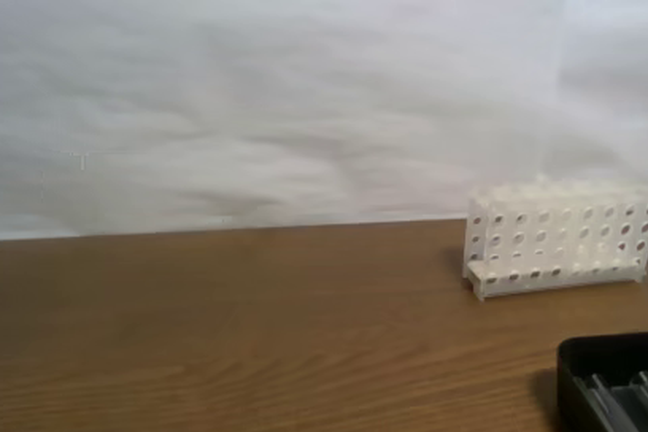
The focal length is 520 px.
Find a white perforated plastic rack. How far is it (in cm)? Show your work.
Location: (559, 235)
Opposite edges: (555, 182), (567, 287)
Size in pixels = sqrt((567 - 555)^2 + (287 - 182)^2) = 106 px
Physical size: about 10.0 cm
Distance = focal length * physical size / size in pixels = 520 * 10.0 / 106 = 49.1 cm
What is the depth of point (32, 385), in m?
0.366
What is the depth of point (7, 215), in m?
0.552
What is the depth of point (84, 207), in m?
0.562
